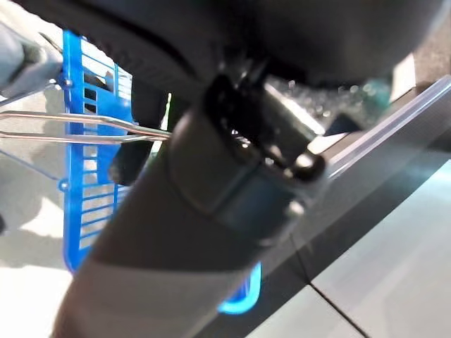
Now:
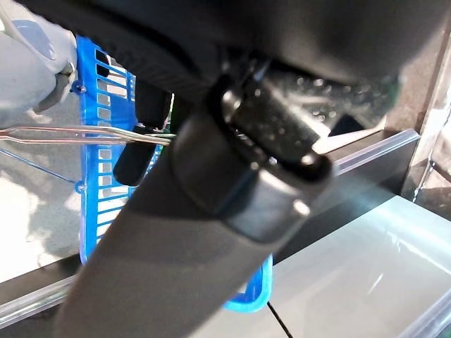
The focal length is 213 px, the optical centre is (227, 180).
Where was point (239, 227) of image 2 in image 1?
moved
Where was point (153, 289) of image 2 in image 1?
moved
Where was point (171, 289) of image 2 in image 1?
moved
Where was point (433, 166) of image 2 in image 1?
out of view
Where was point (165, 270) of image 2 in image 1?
moved
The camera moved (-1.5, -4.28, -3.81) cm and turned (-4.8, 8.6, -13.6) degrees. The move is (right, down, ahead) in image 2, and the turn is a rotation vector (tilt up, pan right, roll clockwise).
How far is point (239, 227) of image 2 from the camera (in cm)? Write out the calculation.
Match in image 1: it moved, so can't triangulate
Estimated depth ≈ 5.1 cm
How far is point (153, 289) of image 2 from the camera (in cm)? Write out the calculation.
Match in image 1: it moved, so can't triangulate
Estimated depth ≈ 5.1 cm
